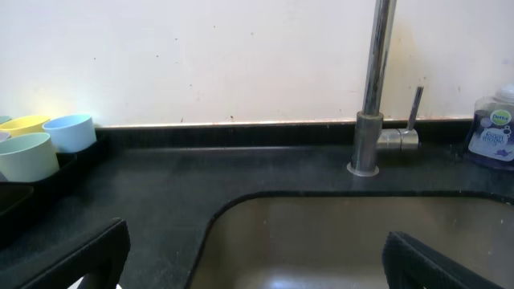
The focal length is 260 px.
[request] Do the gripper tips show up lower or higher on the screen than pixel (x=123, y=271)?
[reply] Higher
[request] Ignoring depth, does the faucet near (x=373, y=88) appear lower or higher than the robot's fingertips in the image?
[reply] Higher
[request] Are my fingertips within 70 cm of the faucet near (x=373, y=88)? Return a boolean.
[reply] True
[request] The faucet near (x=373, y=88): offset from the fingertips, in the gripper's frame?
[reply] 16.1 cm right; 2.6 cm down; 29.8 cm forward
